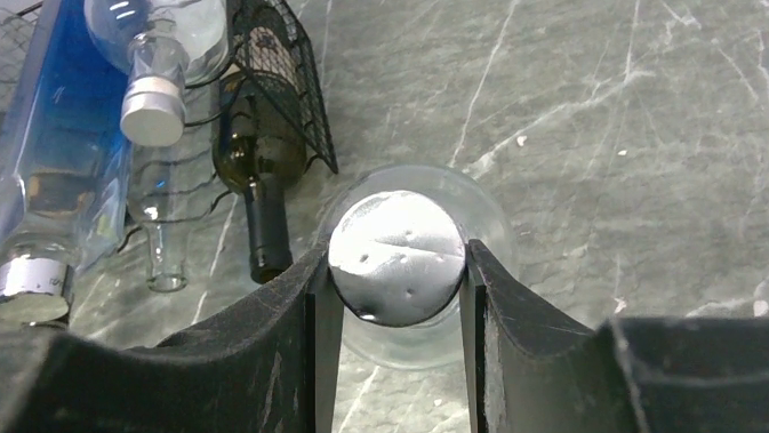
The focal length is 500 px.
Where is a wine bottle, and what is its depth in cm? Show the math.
Position in the image: (261, 145)
Edge pixels: (214, 140), (303, 140)
Apparent size = 303 - 214 = 89 px
Real size ≈ 7.0 cm
Depth = focal length · real size / apparent size = 500 · 7.0 / 89 = 39.3 cm
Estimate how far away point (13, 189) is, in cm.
27.0
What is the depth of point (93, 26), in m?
0.331
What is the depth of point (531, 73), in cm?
43.0
